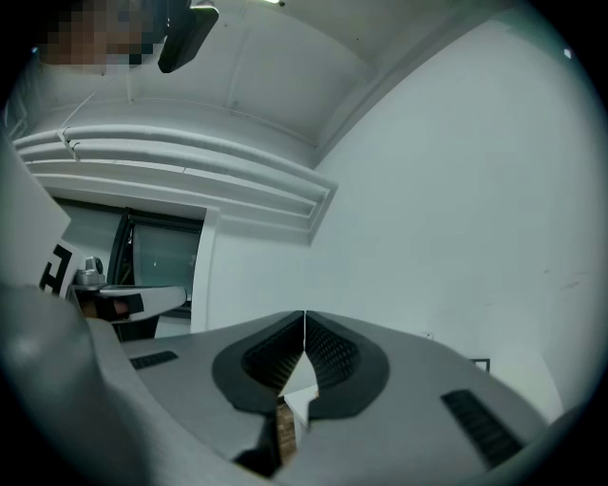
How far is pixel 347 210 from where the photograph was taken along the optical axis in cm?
102.7

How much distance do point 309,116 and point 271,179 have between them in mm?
1251

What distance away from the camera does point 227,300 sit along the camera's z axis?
903 millimetres

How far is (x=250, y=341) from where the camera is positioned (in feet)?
0.204

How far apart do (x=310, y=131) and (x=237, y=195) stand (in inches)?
55.39

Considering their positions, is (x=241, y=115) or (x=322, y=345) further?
(x=241, y=115)

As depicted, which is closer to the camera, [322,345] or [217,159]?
[322,345]

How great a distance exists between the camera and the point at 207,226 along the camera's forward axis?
36.90 inches

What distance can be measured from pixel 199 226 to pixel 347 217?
47.90 inches

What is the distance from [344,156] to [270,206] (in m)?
0.808

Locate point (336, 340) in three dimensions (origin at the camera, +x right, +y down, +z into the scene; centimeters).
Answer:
(1.8, 5.7, 7.1)

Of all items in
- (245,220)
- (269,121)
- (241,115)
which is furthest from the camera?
(269,121)

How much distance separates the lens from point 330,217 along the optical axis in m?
1.196

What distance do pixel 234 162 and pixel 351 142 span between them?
95.7cm

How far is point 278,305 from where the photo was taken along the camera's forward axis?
1088mm

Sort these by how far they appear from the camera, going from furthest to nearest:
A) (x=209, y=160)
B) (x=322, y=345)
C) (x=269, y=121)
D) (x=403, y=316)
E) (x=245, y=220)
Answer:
(x=269, y=121) > (x=245, y=220) > (x=209, y=160) > (x=403, y=316) > (x=322, y=345)

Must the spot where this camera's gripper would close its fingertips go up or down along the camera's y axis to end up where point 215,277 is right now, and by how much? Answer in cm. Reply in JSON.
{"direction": "down", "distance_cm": 21.2}

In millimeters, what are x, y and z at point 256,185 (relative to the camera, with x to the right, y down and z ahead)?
(-422, -474, 1152)

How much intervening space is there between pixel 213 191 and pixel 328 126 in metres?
1.610

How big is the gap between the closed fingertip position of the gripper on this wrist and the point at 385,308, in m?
0.773

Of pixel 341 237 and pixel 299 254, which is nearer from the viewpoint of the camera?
pixel 341 237

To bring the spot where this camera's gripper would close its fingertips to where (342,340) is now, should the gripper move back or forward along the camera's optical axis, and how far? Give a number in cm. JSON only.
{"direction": "back", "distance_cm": 4.0}

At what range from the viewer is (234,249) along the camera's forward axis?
103.2 cm

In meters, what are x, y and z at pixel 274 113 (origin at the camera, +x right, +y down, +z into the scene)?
(-0.384, -1.578, 1.406)

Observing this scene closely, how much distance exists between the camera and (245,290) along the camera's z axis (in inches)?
38.98

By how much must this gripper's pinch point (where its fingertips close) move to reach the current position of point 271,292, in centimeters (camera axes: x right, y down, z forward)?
(-26.3, 36.7, 98.2)

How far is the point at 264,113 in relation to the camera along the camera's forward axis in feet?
4.541
